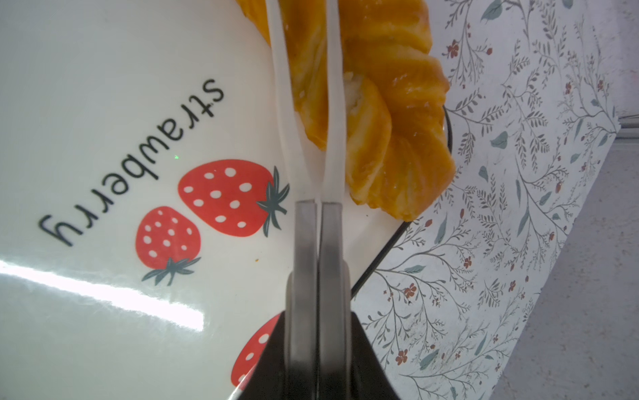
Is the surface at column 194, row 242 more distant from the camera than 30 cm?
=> no
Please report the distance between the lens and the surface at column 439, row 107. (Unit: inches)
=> around 5.8 in
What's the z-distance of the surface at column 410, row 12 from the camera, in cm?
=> around 12.6 cm
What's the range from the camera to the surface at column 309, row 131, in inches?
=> around 5.3 in
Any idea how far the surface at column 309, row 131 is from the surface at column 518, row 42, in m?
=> around 0.260 m
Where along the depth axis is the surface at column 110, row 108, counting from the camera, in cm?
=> around 10.9 cm
